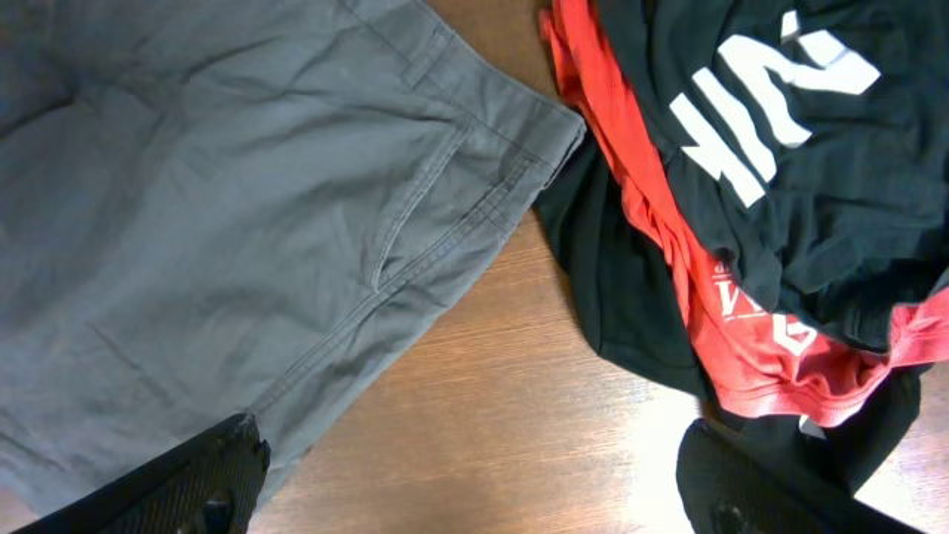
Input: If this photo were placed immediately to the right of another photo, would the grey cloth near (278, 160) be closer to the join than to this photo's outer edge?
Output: yes
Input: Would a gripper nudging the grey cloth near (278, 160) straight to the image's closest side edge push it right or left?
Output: left
